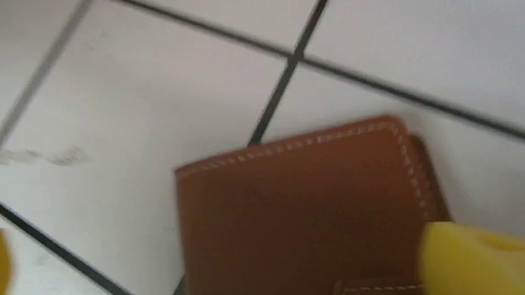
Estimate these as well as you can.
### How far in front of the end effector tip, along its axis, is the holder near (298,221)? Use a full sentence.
Along the tool axis, the holder near (298,221) sits beyond the tool tip by 1.4 in.

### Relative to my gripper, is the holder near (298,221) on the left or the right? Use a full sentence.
The side of the gripper that the holder near (298,221) is on is the right.

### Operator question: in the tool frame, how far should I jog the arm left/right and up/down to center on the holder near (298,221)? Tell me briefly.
Go 1.0 in to the right and 1.1 in down.

